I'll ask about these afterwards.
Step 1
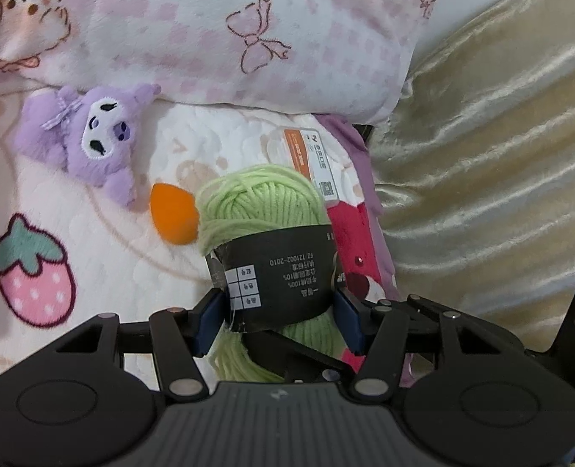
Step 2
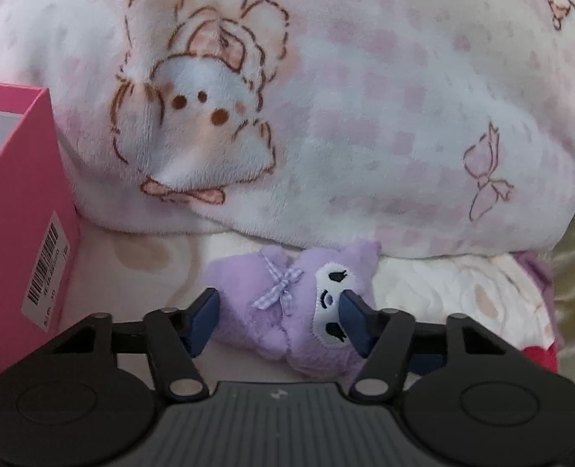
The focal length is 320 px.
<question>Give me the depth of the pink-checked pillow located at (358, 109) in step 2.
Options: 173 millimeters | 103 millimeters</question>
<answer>173 millimeters</answer>
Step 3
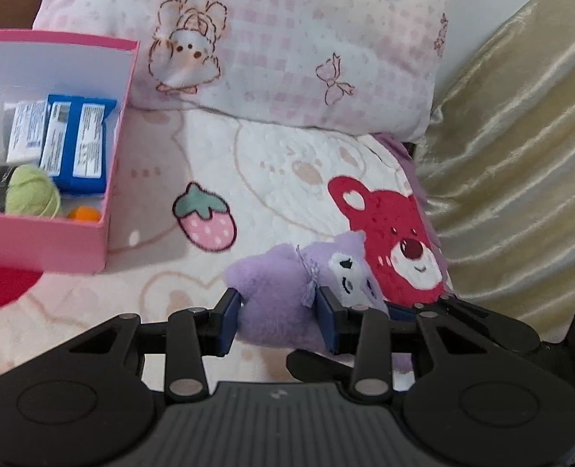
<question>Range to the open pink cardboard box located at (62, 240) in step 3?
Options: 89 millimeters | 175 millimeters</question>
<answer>175 millimeters</answer>
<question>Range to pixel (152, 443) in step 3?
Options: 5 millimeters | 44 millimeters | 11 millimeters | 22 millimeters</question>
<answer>44 millimeters</answer>
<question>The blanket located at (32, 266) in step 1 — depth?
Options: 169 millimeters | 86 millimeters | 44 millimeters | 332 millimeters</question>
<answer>169 millimeters</answer>
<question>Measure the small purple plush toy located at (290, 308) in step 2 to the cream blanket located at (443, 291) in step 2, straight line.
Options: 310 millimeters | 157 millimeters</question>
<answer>157 millimeters</answer>
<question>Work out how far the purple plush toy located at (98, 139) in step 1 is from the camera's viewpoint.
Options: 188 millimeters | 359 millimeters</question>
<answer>188 millimeters</answer>
